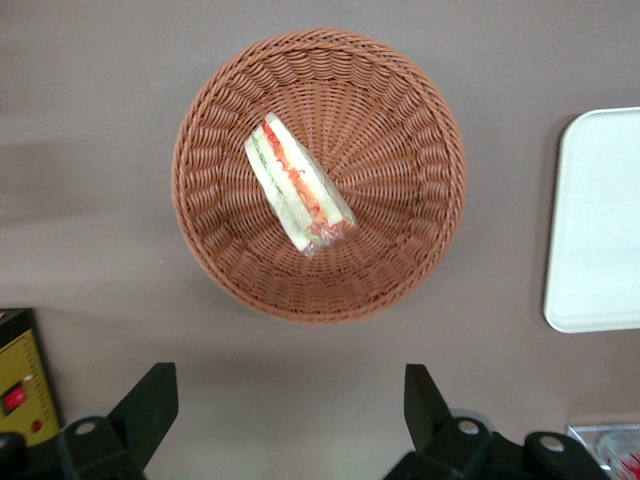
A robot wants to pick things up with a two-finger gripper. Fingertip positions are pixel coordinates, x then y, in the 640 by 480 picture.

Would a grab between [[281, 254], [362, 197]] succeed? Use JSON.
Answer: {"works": true}

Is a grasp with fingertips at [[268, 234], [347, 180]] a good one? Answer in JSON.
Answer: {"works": true}

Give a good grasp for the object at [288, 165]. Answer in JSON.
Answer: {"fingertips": [[274, 225], [338, 185]]}

